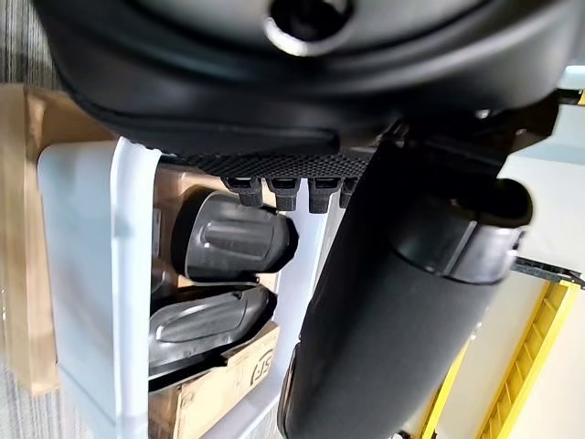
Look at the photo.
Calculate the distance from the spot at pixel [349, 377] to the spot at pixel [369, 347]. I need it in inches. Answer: around 0.4 inches
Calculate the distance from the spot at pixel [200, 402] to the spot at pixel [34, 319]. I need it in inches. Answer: around 11.7 inches
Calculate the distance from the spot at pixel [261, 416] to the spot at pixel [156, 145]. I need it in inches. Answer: around 25.7 inches
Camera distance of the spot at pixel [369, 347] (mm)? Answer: around 63 millimeters
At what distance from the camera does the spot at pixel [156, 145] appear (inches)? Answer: around 2.7 inches
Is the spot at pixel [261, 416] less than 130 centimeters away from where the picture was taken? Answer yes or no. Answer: yes
